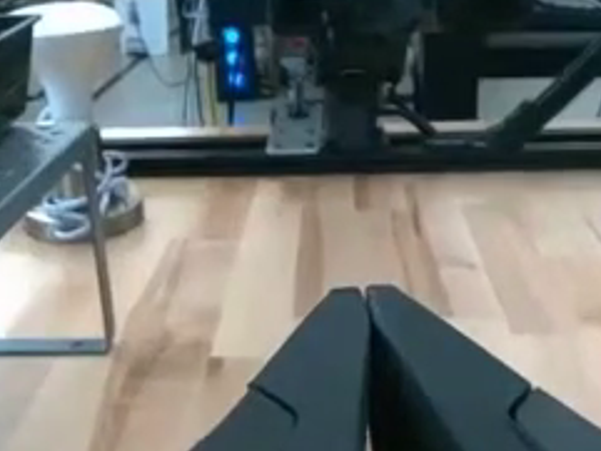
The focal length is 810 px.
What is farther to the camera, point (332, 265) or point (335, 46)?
point (335, 46)

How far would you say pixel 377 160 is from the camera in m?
0.766

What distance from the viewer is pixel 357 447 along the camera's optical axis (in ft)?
0.215

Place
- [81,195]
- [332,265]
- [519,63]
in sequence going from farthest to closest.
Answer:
[519,63]
[81,195]
[332,265]

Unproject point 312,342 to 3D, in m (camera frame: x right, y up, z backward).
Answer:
(0.001, -0.012, -0.087)

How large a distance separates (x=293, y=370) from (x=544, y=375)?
389 millimetres

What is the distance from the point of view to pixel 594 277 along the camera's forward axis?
1.792ft

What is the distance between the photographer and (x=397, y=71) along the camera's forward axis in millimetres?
741

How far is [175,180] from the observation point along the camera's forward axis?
30.22 inches

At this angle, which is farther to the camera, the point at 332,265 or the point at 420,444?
the point at 332,265

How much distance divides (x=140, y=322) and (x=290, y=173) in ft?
0.972

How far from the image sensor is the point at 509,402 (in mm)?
73

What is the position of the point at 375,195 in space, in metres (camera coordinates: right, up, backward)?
(0.065, 0.027, -0.713)

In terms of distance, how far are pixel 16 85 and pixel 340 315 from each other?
1.199 ft

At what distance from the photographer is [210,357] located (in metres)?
0.470

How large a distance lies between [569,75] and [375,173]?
0.649ft

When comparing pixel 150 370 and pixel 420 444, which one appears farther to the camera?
pixel 150 370

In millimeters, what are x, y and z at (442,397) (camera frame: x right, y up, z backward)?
(13, -16, -75)

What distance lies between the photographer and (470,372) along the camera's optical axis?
7.9cm

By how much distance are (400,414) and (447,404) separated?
0.041 feet

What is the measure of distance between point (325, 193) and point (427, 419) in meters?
0.643

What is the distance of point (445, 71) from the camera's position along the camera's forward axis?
3.698 feet

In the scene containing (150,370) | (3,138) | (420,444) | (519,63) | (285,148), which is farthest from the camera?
(519,63)
